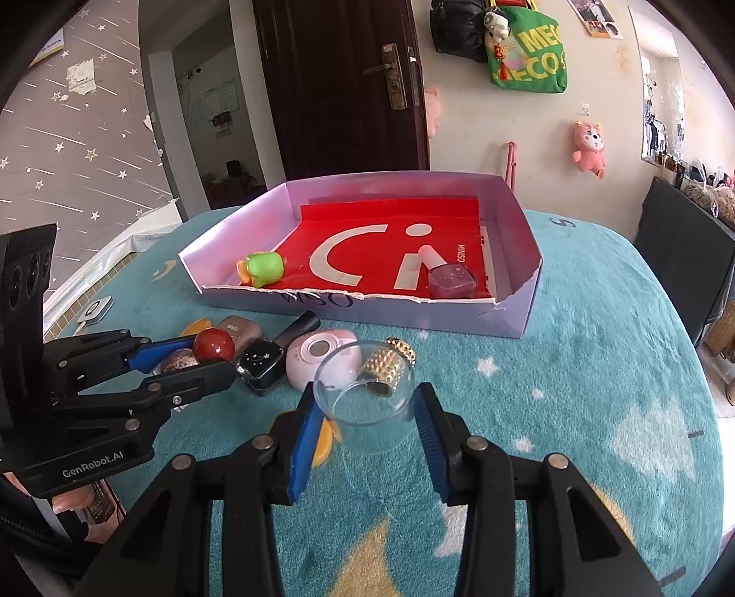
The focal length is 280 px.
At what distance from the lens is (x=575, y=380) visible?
0.150 m

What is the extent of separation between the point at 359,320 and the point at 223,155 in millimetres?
4820

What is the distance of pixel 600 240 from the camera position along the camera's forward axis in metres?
0.283

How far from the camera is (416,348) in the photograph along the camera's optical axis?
19.6 cm

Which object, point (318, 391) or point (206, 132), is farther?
point (206, 132)

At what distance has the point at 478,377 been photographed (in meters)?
0.170

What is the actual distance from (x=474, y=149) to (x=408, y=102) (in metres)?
0.436

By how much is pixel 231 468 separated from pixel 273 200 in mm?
377

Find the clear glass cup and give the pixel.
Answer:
(365,399)

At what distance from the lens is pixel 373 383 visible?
0.122 metres

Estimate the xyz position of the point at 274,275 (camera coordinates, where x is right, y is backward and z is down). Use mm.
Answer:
(-92, -265, -42)

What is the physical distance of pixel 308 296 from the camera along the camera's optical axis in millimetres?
200

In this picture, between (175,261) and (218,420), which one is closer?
(218,420)

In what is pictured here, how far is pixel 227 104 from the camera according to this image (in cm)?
291.2

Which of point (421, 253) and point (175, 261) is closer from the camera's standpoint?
point (421, 253)

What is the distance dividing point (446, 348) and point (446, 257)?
12.1 centimetres

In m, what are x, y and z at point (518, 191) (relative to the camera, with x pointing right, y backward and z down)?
(0.676, -1.041, -0.572)

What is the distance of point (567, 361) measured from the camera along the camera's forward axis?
0.162 meters
